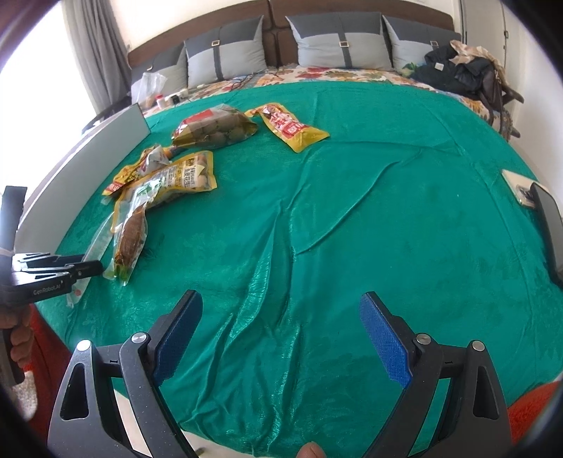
Prompt: Need depth of point x=227, y=106 from the camera. (in inches) Roughly is fine.
Response: It's about 12 inches away.

Prompt: What's the camera's distance to point x=385, y=187, in inches? Roughly is fine.
Response: Approximately 8 inches.

Prompt: hey which is further back, point x=222, y=94 or point x=190, y=143
Response: The farther one is point x=222, y=94.

Prompt: Where along the depth axis is point x=259, y=50, counting from the camera, in inches? Roughly is fine.
Response: Roughly 39 inches.

Prompt: Camera distance of point x=450, y=252, in inches? Roughly is fine.
Response: I'd say 6 inches.

